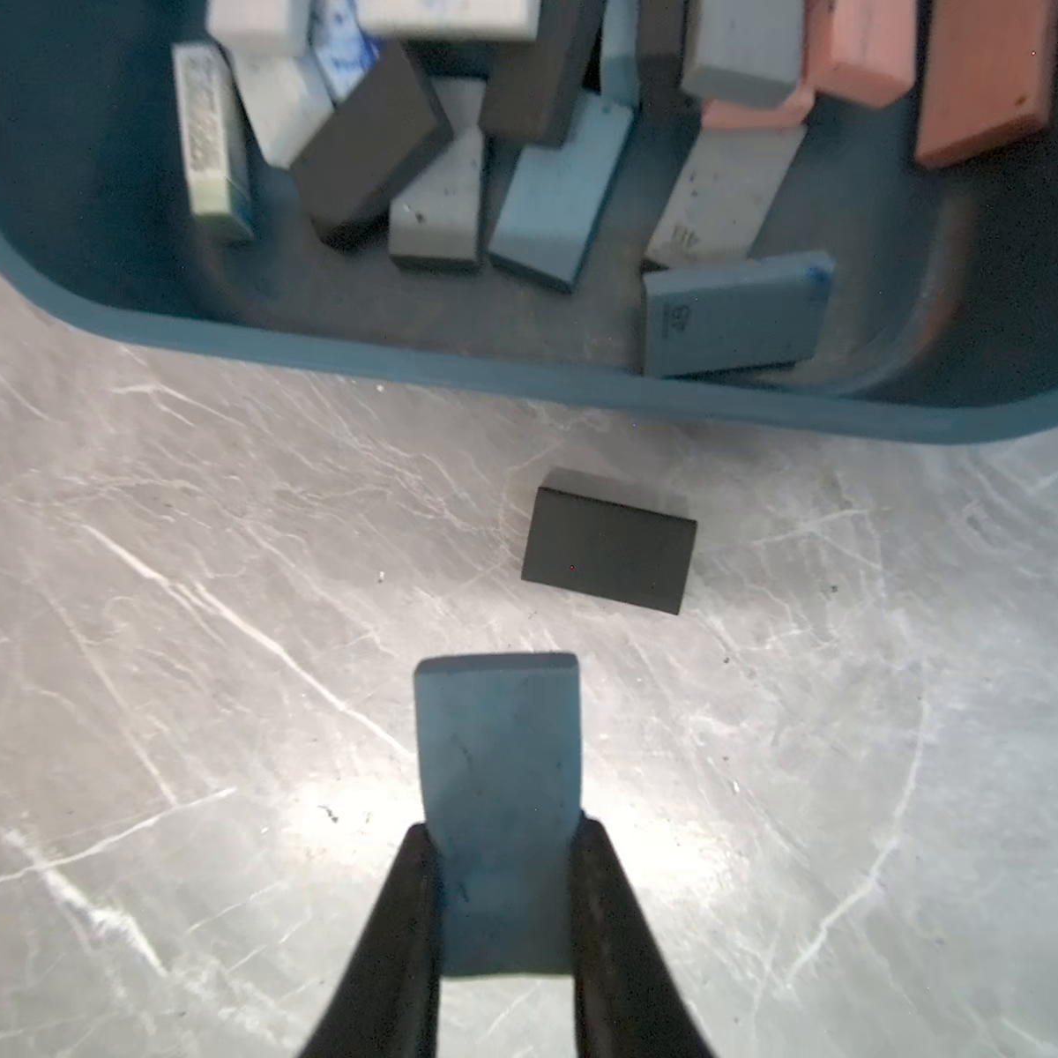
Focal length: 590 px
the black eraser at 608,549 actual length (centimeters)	4
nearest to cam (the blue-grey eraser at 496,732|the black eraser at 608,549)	blue-grey eraser
